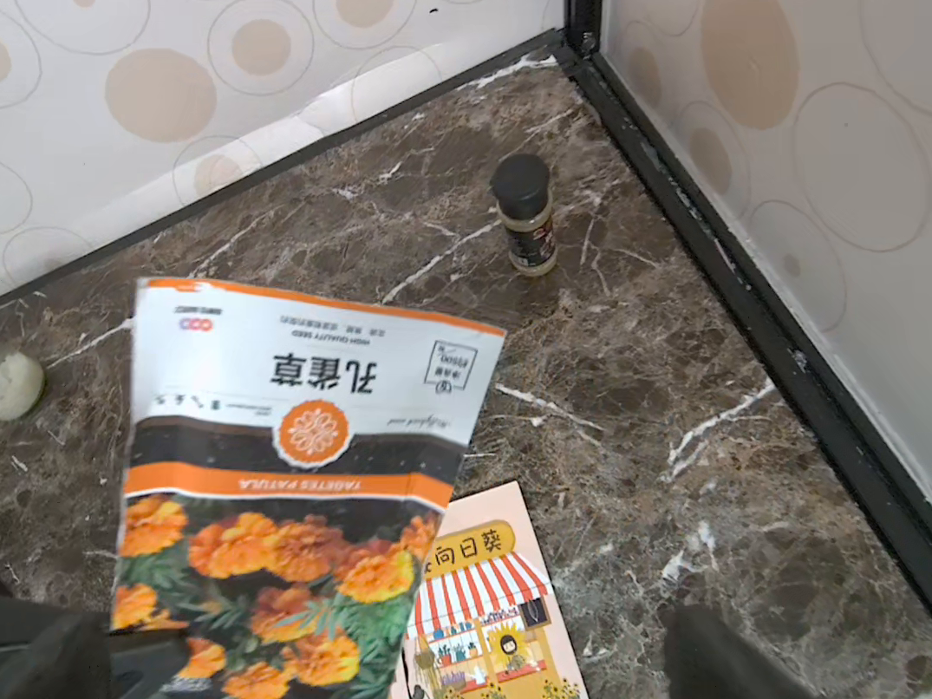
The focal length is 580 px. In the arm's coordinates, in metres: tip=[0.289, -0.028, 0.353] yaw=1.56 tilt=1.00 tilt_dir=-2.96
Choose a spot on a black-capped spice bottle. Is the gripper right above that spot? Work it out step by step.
Black-capped spice bottle: pixel (524, 213)
Spot straight below the gripper: (532, 656)
Offset right in the picture ≈ 0.029 m
Offset up in the picture ≈ 0.260 m
Picture right, in the arm's axes = (cos(yaw), sin(yaw)) = (cos(1.56), sin(1.56)) = (0.011, 1.000)
Picture up, in the arm's axes = (-sin(yaw), cos(yaw)) = (-1.000, 0.011)
Move = offset right · picture right + offset up · picture up = 0.029 · (0.011, 1.000) + 0.260 · (-1.000, 0.011) = (-0.260, 0.032) m
New position = tip + move = (0.289, -0.028) + (-0.260, 0.032) = (0.029, 0.004) m
Length of the move = √((-0.260)² + 0.032²) = 0.262 m
Lined up (within 0.02 m)? 0.262 ≥ 0.02, so no
